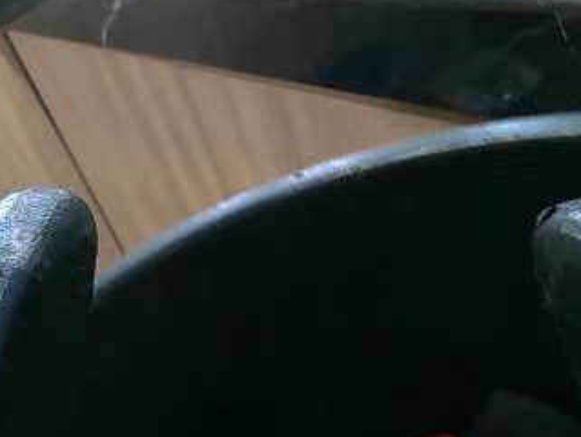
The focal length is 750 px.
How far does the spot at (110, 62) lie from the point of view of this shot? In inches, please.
approx. 38.8 inches
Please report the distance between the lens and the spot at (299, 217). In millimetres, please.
approx. 226 millimetres
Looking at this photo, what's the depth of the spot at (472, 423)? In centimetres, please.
approx. 25.2 centimetres
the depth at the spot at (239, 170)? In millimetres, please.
approx. 919 millimetres
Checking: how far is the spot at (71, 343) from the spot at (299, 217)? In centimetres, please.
approx. 14.2 centimetres
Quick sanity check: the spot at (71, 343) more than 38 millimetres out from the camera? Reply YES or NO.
YES
